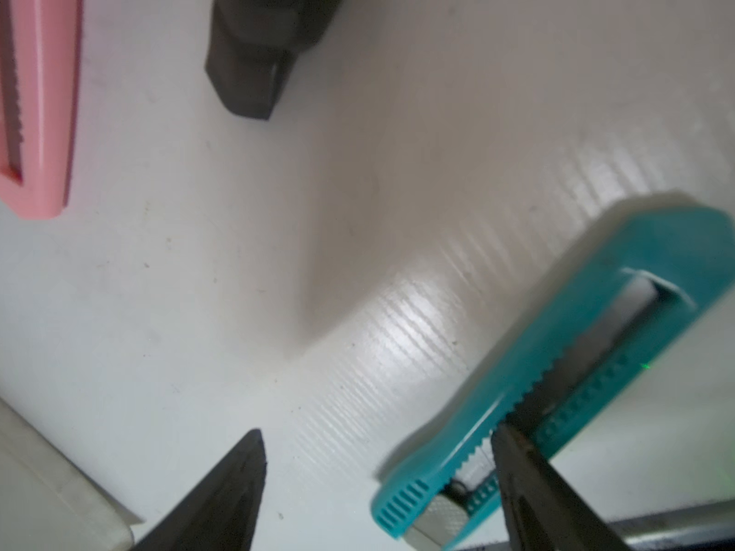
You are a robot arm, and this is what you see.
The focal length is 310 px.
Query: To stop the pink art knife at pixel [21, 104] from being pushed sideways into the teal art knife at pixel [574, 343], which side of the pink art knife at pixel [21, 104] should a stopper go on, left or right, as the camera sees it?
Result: Right
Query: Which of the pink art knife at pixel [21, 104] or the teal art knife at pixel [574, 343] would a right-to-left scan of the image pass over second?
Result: The pink art knife
